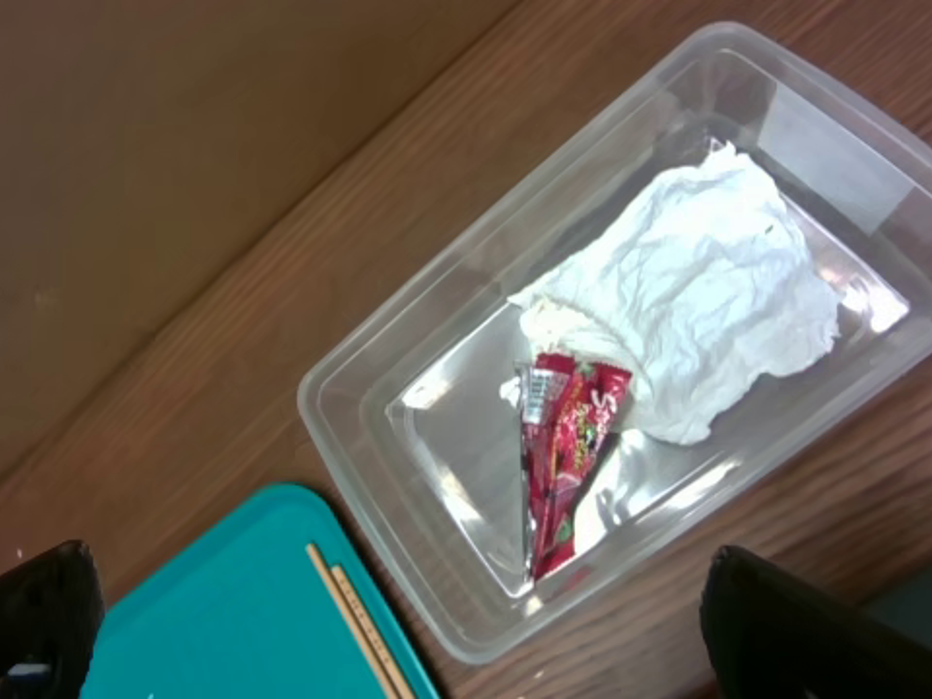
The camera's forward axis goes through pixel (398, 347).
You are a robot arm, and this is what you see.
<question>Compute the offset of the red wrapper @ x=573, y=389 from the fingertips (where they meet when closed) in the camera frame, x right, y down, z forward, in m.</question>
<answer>[0.102, -0.010, 0.270]</answer>
